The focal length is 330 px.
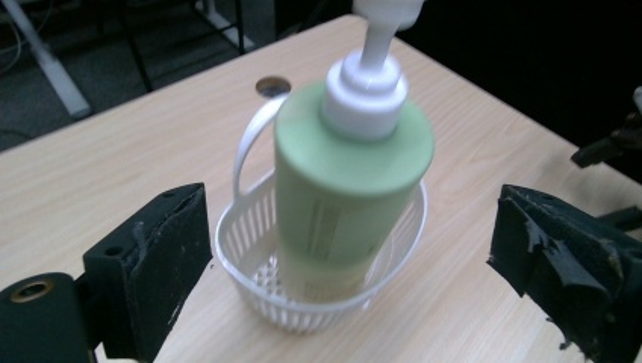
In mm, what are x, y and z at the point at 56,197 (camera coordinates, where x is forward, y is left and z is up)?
(328, 266, -16)

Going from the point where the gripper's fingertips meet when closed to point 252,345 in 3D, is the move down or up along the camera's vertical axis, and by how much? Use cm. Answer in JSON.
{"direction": "down", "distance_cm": 12.5}

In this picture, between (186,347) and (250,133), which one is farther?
(186,347)

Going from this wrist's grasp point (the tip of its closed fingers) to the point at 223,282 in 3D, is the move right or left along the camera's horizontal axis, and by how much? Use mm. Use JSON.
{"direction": "left", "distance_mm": 97}

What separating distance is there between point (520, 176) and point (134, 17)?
1.970m

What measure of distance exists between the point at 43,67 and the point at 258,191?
5.297ft

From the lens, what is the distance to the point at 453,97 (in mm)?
486

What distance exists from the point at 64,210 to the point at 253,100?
0.244 m

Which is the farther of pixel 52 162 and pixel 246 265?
pixel 52 162

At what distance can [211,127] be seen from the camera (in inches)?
15.94

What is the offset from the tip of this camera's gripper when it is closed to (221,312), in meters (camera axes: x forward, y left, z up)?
(0.165, 0.094, -0.104)

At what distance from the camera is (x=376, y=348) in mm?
273

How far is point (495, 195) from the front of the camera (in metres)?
0.383

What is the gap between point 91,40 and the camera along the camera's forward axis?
1.537m

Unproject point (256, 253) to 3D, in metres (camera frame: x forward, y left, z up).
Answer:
(0.280, 0.055, -0.061)

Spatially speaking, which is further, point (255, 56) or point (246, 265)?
point (255, 56)

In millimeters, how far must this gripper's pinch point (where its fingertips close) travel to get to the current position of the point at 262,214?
156

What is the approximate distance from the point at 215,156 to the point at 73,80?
140.6cm

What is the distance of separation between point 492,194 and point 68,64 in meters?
1.755

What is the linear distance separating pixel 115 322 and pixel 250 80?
44.1cm

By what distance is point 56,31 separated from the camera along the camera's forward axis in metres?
1.550

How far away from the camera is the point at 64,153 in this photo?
361mm

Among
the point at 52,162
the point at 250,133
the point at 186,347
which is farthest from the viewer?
the point at 52,162

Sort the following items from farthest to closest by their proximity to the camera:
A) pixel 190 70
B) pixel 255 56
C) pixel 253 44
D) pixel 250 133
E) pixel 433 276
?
pixel 253 44 → pixel 190 70 → pixel 255 56 → pixel 433 276 → pixel 250 133

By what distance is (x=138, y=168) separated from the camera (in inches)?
14.10

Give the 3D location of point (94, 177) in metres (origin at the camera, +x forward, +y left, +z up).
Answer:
(0.346, 0.240, 0.004)

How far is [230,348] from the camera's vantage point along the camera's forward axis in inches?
10.35
